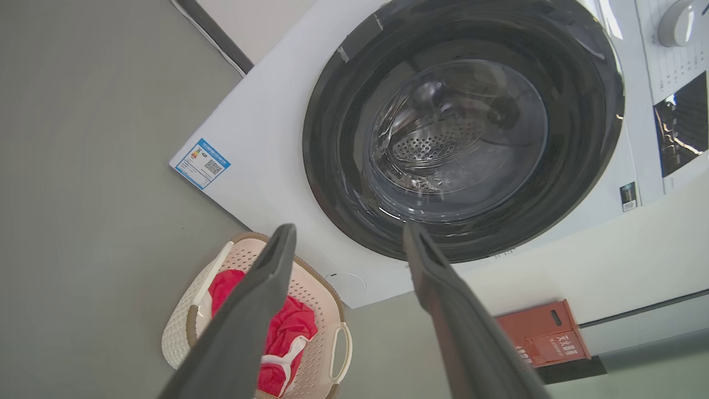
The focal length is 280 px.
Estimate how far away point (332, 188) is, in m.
0.535
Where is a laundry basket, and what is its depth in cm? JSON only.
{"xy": [316, 288], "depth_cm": 57.9}
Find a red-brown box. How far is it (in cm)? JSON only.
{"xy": [546, 332], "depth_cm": 189.3}
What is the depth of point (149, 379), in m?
0.411
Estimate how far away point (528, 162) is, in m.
0.493
